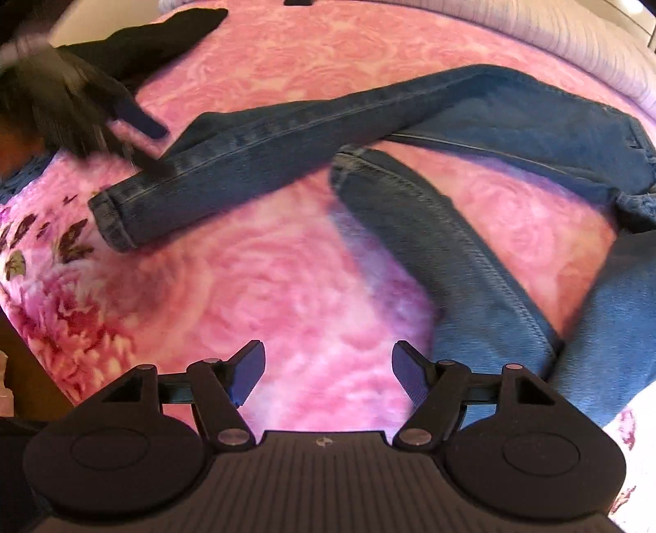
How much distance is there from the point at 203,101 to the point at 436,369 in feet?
1.41

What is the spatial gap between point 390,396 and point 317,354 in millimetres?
64

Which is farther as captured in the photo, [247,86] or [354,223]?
[247,86]

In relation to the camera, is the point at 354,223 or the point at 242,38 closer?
the point at 354,223

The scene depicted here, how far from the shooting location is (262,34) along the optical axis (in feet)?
1.43

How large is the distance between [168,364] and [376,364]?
16.5 cm

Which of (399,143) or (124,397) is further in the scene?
(399,143)

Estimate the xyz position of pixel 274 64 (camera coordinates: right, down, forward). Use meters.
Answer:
(-0.087, -0.336, 0.383)

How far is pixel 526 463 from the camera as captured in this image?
42 millimetres

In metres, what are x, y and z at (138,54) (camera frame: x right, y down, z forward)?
(-0.341, -0.401, 0.346)

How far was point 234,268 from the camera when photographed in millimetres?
243

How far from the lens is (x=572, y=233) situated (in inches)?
11.15

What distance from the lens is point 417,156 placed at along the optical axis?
12.53 inches

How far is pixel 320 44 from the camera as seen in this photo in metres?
0.41

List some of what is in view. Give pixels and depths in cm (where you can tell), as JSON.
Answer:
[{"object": "white quilted cover", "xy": [553, 37]}, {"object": "pink rose-patterned blanket", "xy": [286, 287], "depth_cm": 24.0}]

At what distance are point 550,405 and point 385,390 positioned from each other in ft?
0.54

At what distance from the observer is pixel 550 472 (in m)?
0.04

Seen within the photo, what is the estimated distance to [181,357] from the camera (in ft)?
0.71
